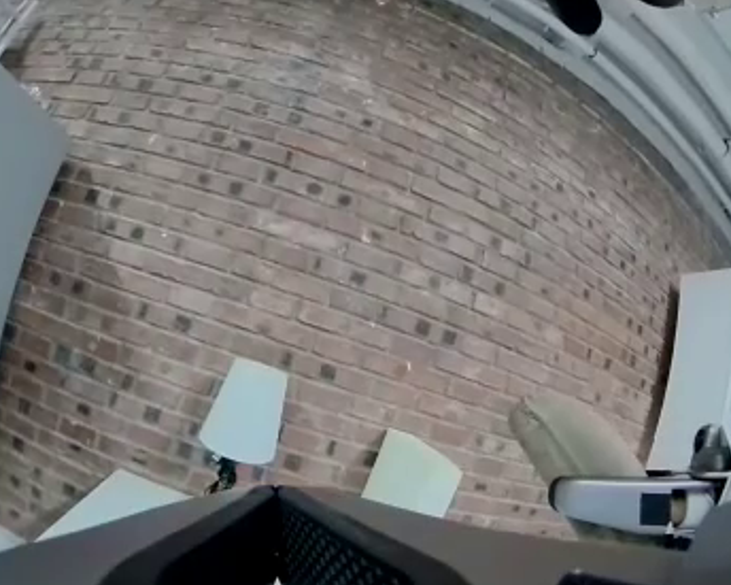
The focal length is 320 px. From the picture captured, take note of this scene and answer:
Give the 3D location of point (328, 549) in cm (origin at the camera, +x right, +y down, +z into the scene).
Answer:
(-0.7, 7.1, 7.2)

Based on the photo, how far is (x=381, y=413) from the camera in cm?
77.4

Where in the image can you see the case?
(587,447)

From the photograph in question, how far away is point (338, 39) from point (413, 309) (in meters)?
0.848

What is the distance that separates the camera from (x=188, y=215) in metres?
0.693

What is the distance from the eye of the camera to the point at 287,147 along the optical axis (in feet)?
2.578

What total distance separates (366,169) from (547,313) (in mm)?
678

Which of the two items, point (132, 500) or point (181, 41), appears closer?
point (132, 500)

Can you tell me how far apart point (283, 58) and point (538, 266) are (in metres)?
0.963

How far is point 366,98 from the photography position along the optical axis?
872 mm

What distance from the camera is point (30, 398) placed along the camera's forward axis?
507 mm

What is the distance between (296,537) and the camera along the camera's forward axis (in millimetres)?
84

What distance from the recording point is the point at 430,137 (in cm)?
91.3

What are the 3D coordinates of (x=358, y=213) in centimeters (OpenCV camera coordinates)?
(-1.5, -19.9, 81.6)

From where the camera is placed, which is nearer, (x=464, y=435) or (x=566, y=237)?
(x=464, y=435)

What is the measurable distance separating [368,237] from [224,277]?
1.214 feet

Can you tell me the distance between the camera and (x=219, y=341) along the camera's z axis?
2.230 feet

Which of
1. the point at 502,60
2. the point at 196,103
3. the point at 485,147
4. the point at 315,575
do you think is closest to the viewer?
the point at 315,575
